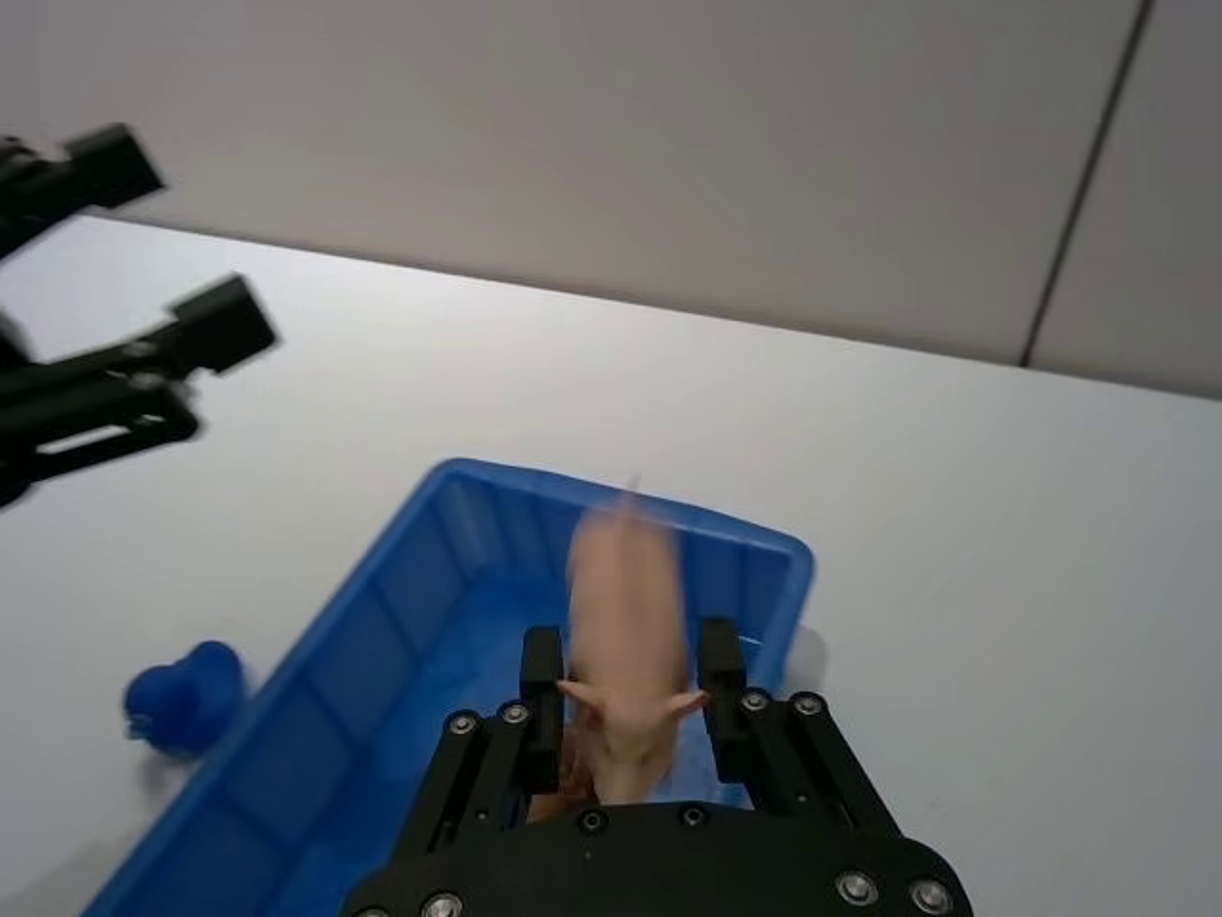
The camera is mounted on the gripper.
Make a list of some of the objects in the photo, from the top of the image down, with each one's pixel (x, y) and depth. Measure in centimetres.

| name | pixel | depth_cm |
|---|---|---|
| blue rubber duck | [184, 707] | 32.8 |
| blue plastic bin | [310, 791] | 30.5 |

